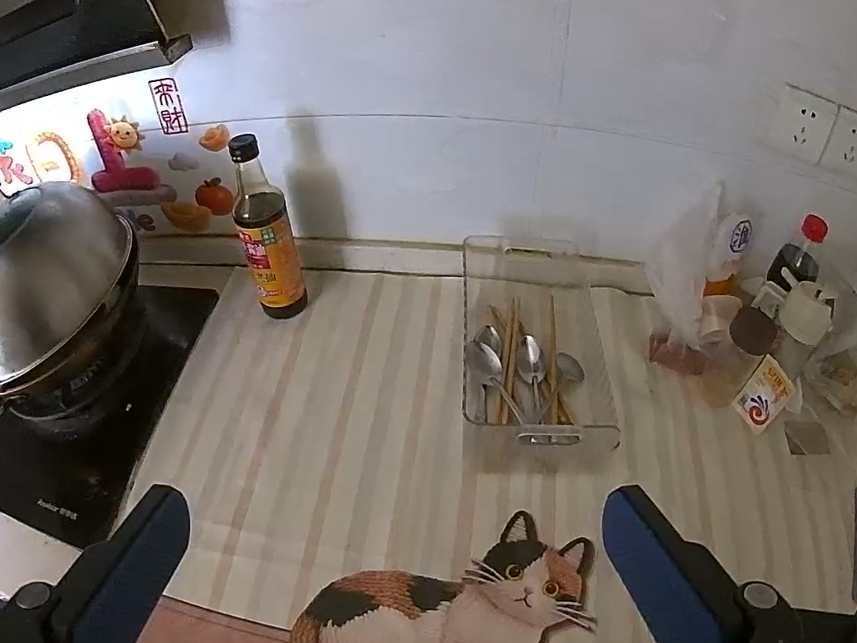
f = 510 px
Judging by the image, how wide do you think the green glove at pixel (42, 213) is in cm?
No green glove visible
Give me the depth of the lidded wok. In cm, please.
Approx. 41.1 cm
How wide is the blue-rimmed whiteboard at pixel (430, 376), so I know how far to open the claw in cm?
Not in view
